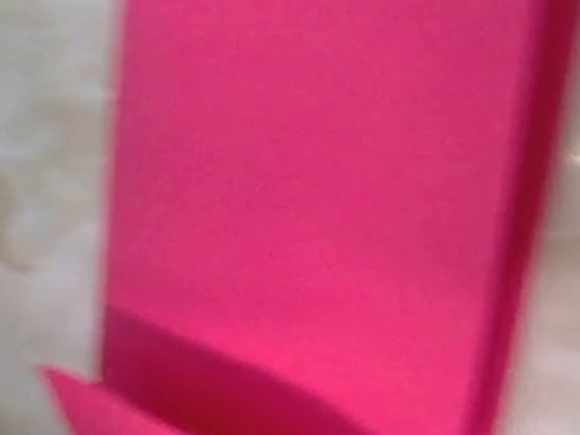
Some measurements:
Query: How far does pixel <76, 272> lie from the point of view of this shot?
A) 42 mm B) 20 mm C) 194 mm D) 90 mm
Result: C
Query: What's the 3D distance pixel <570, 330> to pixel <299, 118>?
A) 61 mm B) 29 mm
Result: A
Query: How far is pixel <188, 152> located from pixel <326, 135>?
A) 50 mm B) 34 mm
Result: B
